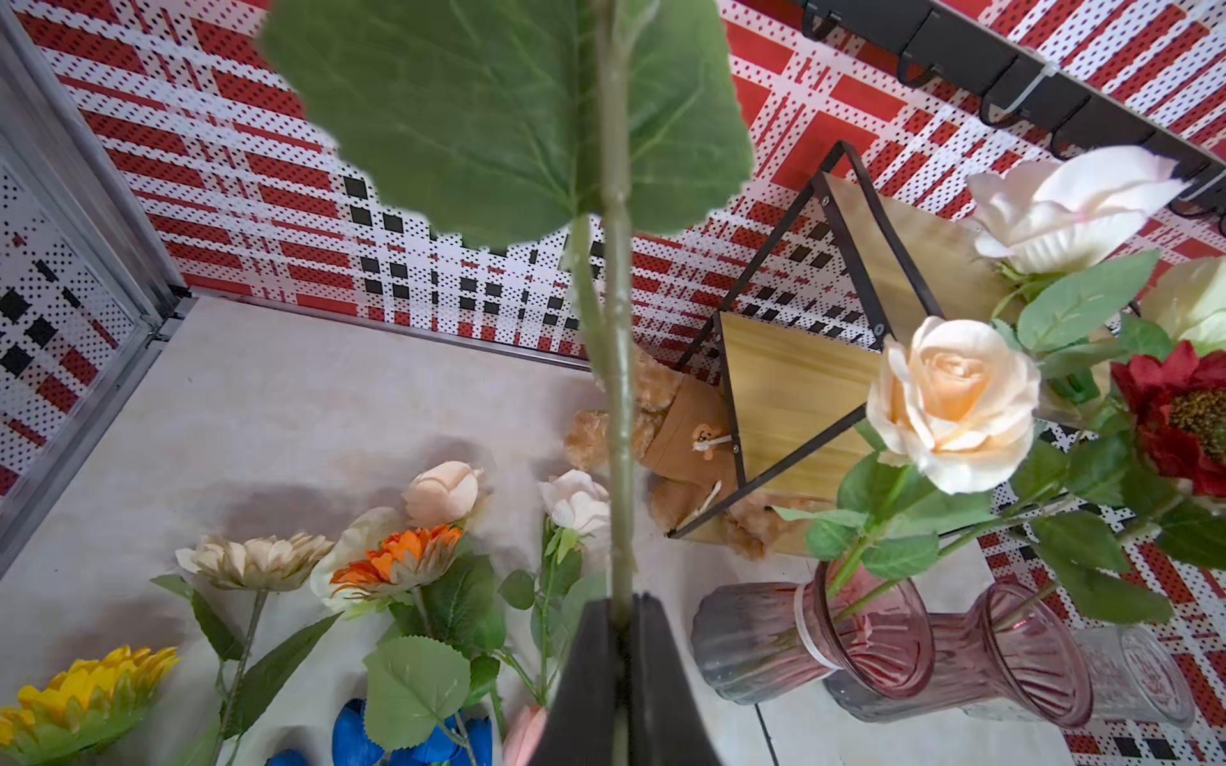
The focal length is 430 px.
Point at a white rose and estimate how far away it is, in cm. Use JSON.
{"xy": [951, 394], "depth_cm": 18.5}
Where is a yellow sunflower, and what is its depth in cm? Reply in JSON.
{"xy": [112, 687], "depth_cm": 28.7}
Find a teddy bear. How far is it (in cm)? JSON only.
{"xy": [679, 445], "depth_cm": 49.4}
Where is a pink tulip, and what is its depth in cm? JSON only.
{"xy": [521, 740], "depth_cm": 35.5}
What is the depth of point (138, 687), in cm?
30.1
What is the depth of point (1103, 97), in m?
0.33
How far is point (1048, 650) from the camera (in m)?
0.36
